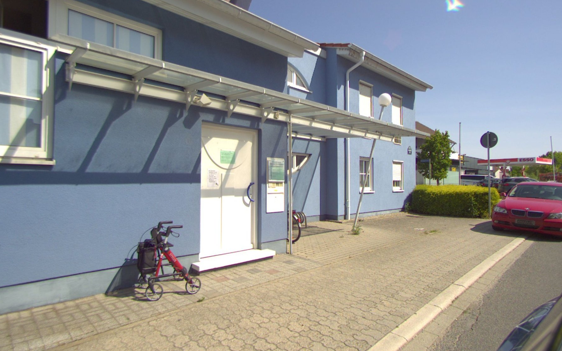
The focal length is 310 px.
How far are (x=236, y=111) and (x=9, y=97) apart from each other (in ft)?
9.64

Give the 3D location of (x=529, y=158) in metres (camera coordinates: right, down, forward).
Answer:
(37.19, -2.48, 47.28)

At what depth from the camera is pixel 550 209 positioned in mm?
7976

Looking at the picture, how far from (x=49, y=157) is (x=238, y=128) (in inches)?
109

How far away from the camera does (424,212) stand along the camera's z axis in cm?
1358

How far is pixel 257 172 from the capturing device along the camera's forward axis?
5.72m

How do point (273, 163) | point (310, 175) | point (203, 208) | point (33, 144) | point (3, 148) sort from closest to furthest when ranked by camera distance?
point (3, 148) < point (33, 144) < point (203, 208) < point (273, 163) < point (310, 175)

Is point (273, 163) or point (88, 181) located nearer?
point (88, 181)

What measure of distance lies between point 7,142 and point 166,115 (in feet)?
5.85

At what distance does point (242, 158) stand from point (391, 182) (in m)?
9.09

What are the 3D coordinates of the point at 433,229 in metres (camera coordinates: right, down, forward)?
(4.24, 1.44, 8.76)

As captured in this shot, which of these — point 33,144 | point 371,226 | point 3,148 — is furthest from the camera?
point 371,226

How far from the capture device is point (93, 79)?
379 centimetres

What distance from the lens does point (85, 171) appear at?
146 inches

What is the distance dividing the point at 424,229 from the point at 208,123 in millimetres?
6978

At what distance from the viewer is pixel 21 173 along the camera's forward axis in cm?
330

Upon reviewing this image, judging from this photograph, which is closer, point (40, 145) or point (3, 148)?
point (3, 148)

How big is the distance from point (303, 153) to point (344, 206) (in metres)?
2.27

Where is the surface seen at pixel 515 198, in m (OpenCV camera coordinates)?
(6.77, 0.63, 9.14)

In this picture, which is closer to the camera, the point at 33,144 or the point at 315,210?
the point at 33,144

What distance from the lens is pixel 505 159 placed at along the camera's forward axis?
49.9 meters

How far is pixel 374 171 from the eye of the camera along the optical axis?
12.1m

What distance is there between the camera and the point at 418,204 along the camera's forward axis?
14398 millimetres
